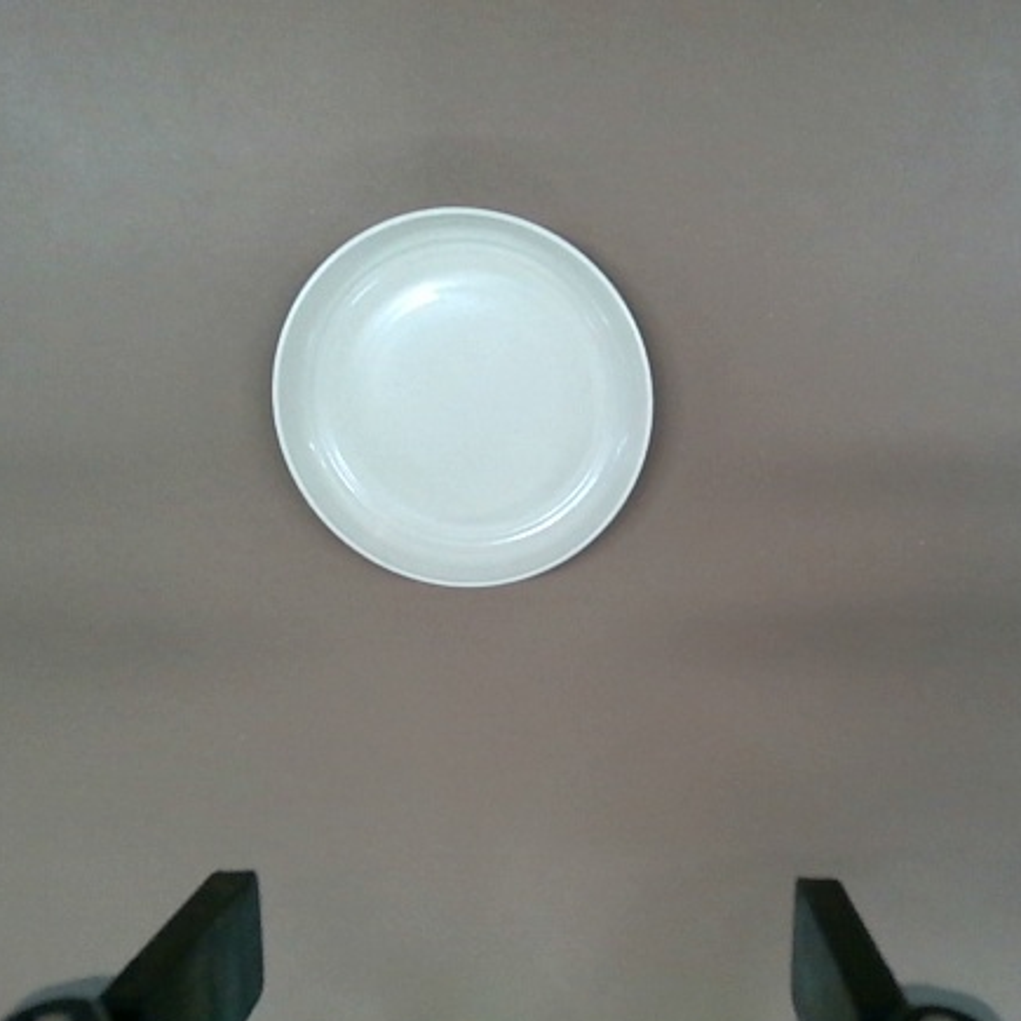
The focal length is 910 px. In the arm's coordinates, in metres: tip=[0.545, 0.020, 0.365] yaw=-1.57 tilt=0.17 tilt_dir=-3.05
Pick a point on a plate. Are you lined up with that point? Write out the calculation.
Plate: pixel (461, 386)
Where the gripper would land: (558, 489)
Gap right in the picture ≈ -0.051 m
Gap up in the picture ≈ 0.058 m
Picture right, in the arm's axes = (cos(yaw), sin(yaw)) = (cos(-1.57), sin(-1.57)) = (0.001, -1.000)
Picture up, in the arm's axes = (-sin(yaw), cos(yaw)) = (1.000, 0.001)
Move = gap right · picture right + gap up · picture up = -0.051 · (0.001, -1.000) + 0.058 · (1.000, 0.001) = (0.058, 0.051) m
Goal = tip + move = (0.545, 0.020) + (0.058, 0.051) = (0.603, 0.071) m
Distance to move = √(0.058² + 0.051²) = 0.077 m
Lined up (within 0.02 m)? 0.077 ≥ 0.02, so no
